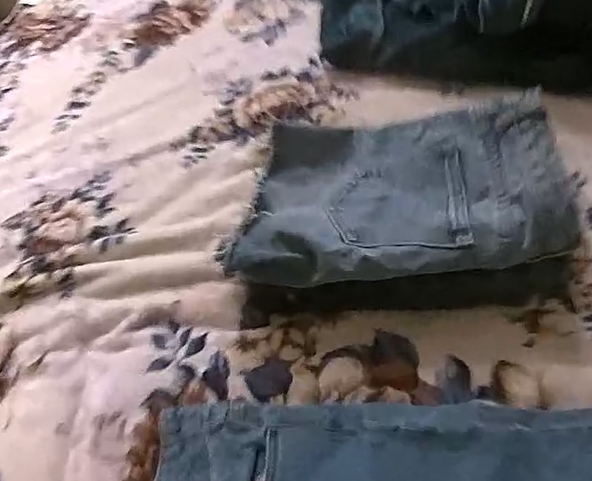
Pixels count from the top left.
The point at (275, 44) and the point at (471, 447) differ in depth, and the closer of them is the point at (471, 447).
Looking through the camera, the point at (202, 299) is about 20.5 inches away.
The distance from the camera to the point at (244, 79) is 28.2 inches.
